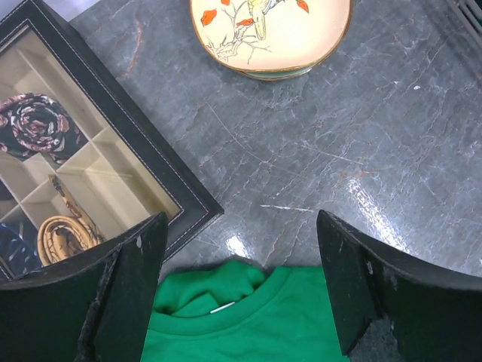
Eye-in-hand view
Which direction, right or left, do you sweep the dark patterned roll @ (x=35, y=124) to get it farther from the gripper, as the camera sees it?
left

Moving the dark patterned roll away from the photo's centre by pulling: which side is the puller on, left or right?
left

